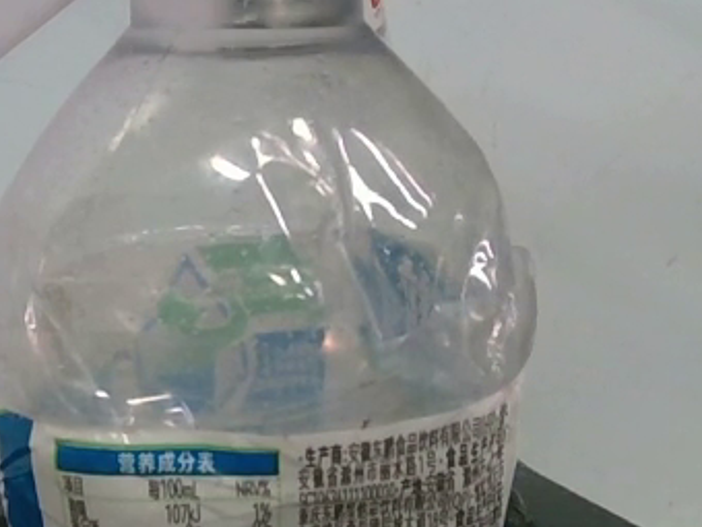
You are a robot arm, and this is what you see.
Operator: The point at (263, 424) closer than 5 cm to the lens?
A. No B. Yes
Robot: A
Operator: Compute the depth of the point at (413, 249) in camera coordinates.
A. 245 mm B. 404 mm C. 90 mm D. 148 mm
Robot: C
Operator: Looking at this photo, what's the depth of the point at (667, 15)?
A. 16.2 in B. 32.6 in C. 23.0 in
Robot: C
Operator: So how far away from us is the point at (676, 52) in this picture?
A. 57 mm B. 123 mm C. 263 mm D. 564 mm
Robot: D
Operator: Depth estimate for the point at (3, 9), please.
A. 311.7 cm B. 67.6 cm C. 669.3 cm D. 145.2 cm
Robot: B
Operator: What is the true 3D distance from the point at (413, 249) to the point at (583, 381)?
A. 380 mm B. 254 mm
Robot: A
